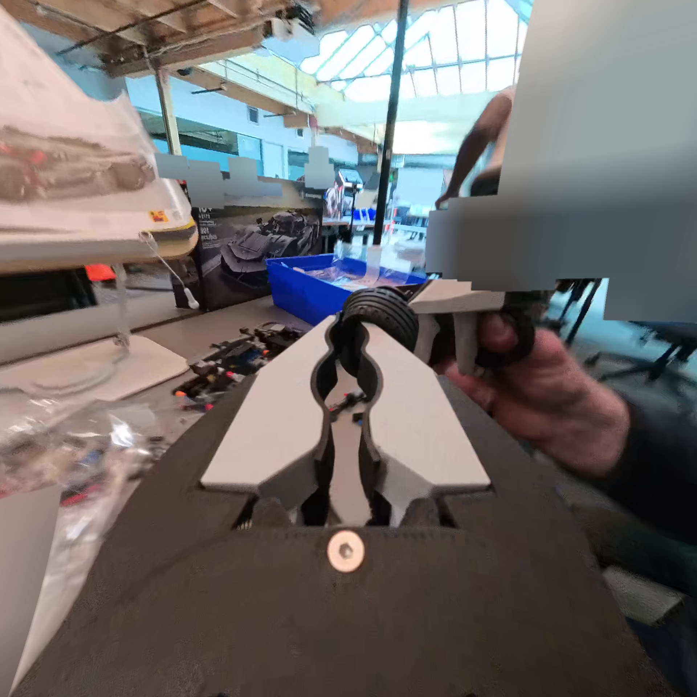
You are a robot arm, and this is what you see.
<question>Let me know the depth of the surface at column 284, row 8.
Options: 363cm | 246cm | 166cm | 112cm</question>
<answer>363cm</answer>
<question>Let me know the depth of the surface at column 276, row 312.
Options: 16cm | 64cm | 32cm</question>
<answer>64cm</answer>
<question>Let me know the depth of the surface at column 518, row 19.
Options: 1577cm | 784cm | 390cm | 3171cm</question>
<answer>390cm</answer>
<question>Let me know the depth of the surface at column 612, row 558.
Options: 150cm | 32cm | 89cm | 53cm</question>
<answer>32cm</answer>
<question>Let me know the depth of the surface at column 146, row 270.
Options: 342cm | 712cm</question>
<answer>342cm</answer>
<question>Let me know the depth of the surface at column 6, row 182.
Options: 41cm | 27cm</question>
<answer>27cm</answer>
